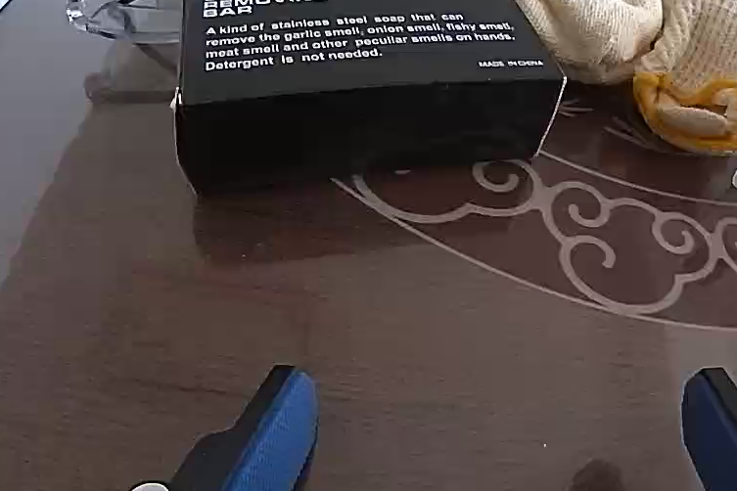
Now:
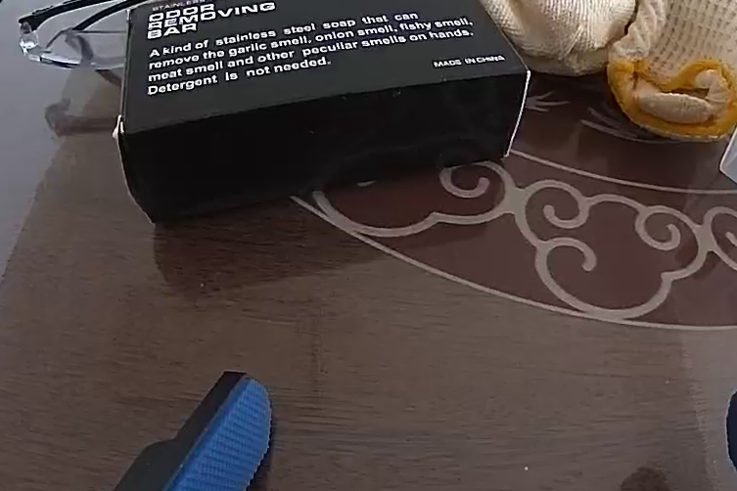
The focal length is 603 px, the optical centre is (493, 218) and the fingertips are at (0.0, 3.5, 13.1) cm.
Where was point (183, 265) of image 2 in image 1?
[223, 235]
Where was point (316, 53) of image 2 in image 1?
[368, 44]
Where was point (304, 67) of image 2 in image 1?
[357, 57]
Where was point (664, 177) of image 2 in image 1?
[679, 186]
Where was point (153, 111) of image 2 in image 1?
[210, 86]
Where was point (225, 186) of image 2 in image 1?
[270, 163]
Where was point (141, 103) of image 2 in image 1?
[199, 78]
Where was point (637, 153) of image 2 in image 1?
[656, 161]
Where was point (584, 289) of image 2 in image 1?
[603, 284]
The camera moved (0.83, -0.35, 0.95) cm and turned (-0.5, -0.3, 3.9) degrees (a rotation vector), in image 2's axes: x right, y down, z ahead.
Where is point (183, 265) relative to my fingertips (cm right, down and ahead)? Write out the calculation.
Match in image 1: (223, 235)
Lens distortion: too large to triangulate
Depth ≈ 12.9 cm
Right of the camera ≈ -7.3 cm
Down from the camera ≈ 1.1 cm
Offset = (right, down, depth) - fingertips = (-7.3, 1.1, 12.9) - (0.0, 3.5, 13.1) = (-7.3, -2.4, -0.2) cm
Between the fingers? no
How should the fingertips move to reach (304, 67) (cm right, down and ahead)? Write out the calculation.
Match in image 1: (357, 57)
Lens distortion: too large to triangulate
Depth ≈ 13.1 cm
Right of the camera ≈ -4.3 cm
Down from the camera ≈ -3.5 cm
Offset = (right, down, depth) - fingertips = (-4.3, -3.5, 13.1) - (0.0, 3.5, 13.1) = (-4.3, -7.0, 0.0) cm
Between the fingers? no
